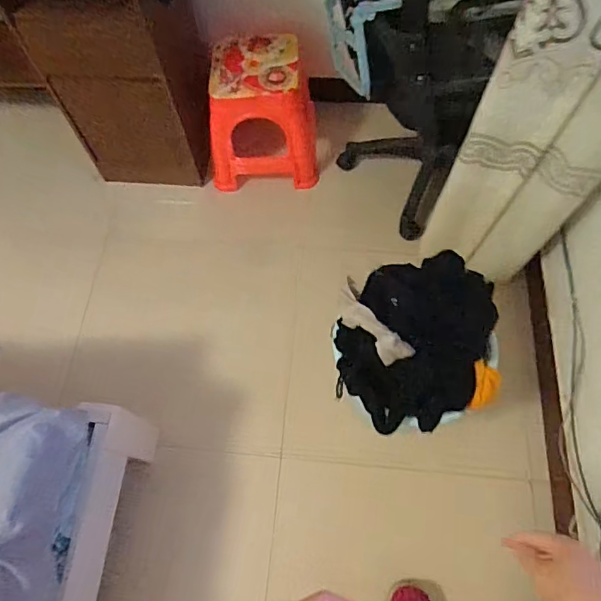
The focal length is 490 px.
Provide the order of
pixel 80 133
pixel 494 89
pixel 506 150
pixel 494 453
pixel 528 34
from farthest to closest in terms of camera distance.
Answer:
pixel 80 133 → pixel 494 453 → pixel 506 150 → pixel 494 89 → pixel 528 34

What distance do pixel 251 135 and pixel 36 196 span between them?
2.948 ft

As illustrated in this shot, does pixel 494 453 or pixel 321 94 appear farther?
pixel 321 94

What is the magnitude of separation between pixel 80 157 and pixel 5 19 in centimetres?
53.7

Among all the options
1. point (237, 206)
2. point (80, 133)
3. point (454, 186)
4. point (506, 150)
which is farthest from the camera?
point (237, 206)

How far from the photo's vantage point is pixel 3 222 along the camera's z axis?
1782 mm

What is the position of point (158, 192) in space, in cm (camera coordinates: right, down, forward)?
(-46.5, -35.3, 160.3)

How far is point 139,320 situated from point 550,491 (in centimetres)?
115.7

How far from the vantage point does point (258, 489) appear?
1192 mm

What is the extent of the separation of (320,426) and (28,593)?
68.4 cm

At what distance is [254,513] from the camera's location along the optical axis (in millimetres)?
1170

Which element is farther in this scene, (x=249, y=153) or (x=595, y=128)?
(x=249, y=153)

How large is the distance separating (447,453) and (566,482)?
25.8cm

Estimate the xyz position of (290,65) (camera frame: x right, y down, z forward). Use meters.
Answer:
(-0.025, -0.598, 1.246)

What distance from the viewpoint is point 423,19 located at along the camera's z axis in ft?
2.837

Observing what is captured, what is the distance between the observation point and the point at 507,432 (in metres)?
1.197

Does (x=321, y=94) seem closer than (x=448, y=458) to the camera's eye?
No

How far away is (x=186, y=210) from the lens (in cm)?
160.0

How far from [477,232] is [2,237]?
1.627m

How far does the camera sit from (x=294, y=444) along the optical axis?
3.970 ft

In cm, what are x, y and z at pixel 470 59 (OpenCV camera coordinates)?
(32.7, -46.2, 93.9)

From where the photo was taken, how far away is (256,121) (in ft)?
4.268

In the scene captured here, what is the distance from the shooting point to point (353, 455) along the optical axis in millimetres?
1227
